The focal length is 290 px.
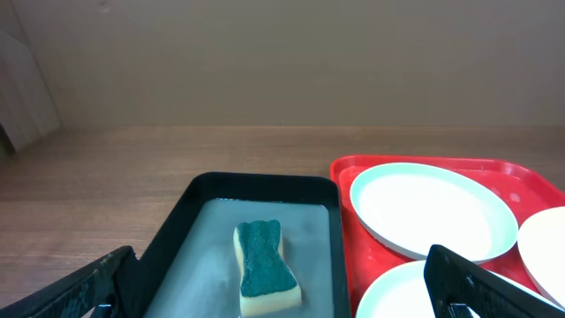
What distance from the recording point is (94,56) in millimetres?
578

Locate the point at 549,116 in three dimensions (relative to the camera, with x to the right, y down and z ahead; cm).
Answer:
(55.2, -9.0, 58.7)

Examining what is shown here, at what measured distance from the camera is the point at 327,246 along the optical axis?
0.320 m

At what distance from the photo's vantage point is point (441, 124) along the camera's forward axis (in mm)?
607

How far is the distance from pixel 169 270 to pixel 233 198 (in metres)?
0.128

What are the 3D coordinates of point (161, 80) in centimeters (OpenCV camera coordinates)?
(-25.5, -16.5, 59.6)

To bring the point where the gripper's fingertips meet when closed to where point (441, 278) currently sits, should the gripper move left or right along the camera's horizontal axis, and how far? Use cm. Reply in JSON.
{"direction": "right", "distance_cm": 4.9}

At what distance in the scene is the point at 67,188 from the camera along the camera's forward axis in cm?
43.5

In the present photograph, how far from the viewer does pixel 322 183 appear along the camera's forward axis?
36.8cm

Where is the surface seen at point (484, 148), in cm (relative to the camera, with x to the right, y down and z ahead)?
(36.5, -2.0, 51.5)

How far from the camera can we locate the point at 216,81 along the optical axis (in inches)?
23.25

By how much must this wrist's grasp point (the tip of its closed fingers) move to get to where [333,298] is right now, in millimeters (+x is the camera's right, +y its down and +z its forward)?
(48, 95, 169)

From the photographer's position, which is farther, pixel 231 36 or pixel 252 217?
pixel 231 36

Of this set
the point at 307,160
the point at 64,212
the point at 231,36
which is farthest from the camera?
the point at 231,36

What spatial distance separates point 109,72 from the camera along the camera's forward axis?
0.593 metres

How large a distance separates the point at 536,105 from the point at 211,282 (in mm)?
697

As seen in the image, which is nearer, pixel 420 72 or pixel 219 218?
pixel 219 218

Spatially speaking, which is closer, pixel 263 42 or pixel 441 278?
pixel 441 278

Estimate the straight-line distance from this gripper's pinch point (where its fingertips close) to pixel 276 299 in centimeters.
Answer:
17.1

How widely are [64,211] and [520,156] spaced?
28.25 inches

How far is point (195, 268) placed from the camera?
298 millimetres

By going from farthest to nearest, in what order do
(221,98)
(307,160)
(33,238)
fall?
(221,98) → (307,160) → (33,238)

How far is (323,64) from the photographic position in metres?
0.563

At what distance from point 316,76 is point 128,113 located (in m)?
0.421

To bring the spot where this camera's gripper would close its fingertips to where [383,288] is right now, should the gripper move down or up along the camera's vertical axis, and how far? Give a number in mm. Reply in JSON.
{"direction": "down", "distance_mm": 82}

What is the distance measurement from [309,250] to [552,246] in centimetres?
25.5

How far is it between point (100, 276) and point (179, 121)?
602 mm
